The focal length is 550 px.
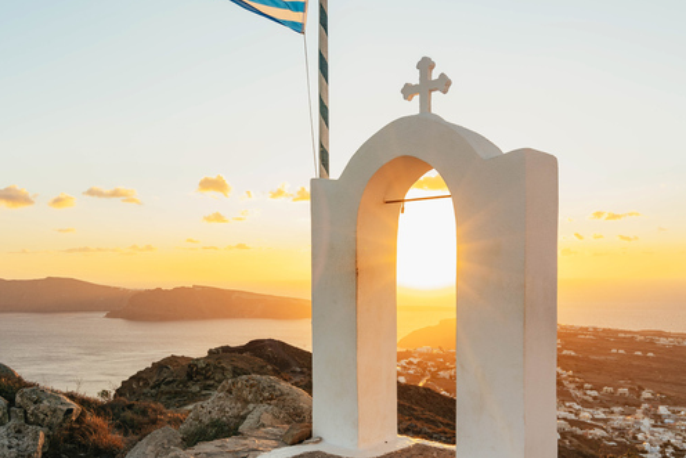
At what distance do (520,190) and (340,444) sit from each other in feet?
12.1

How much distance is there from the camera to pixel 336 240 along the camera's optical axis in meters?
6.97

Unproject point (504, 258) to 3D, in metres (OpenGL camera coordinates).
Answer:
(1.58, -0.28, -5.44)

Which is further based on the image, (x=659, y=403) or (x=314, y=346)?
(x=659, y=403)

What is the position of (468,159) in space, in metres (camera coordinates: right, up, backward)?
(1.30, 0.72, -5.74)

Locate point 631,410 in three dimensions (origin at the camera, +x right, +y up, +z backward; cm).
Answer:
(2115, -1328, -4070)

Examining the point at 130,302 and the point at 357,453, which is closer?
the point at 357,453

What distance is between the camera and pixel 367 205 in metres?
6.74

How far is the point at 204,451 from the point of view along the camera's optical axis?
6555 mm

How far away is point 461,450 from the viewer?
566 centimetres

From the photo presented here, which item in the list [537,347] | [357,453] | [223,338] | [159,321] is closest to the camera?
[537,347]

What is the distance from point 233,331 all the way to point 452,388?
77.7ft

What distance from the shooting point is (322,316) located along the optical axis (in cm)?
704

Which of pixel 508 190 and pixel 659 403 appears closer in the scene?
pixel 508 190

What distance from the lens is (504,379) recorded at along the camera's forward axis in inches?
213

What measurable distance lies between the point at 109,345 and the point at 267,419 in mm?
41453

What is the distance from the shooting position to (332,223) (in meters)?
7.03

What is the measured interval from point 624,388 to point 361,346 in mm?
50826

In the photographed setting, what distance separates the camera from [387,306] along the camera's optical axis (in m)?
6.98

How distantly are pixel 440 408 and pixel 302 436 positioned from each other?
17.3 m

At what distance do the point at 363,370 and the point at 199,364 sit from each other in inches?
561

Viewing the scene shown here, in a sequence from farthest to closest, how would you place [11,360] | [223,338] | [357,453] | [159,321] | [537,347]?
[159,321] > [223,338] > [11,360] > [357,453] > [537,347]

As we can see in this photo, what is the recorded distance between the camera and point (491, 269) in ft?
18.2
